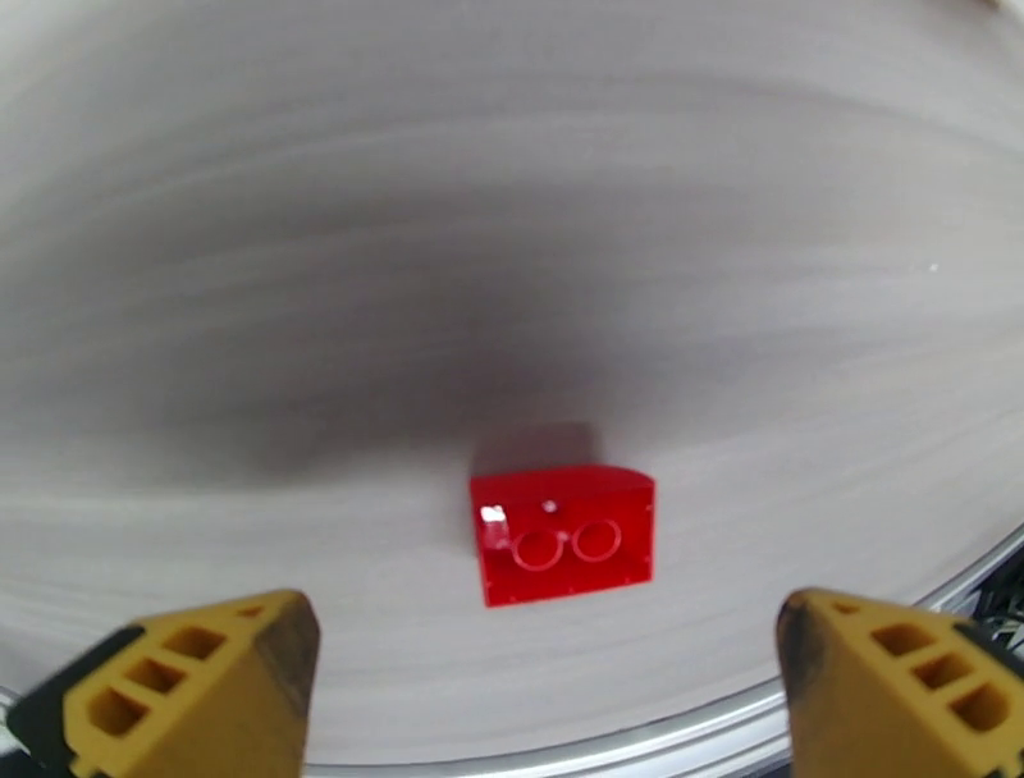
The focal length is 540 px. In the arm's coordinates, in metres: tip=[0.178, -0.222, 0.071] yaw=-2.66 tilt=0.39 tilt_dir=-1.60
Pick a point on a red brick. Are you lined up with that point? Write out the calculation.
Red brick: pixel (563, 536)
Going straight down, the gripper lands at: (512, 540)
Error right in the image ≈ 0.014 m
Error up in the image ≈ -0.002 m
Image right, in the arm's axes = (cos(yaw), sin(yaw)) = (cos(-2.66), sin(-2.66)) = (-0.886, -0.463)
Image up, in the arm's axes = (-sin(yaw), cos(yaw)) = (0.463, -0.886)
Move = error right × image right + error up × image up = 0.014 × (-0.886, -0.463) + (-0.002) × (0.463, -0.886) = (-0.013, -0.005) m
New position = tip + move = (0.178, -0.222) + (-0.013, -0.005) = (0.165, -0.227) m
Length of the move = √((-0.013)² + (-0.005)²) = 0.014 m
Lined up (within 0.02 m)? 0.014 < 0.02, so yes
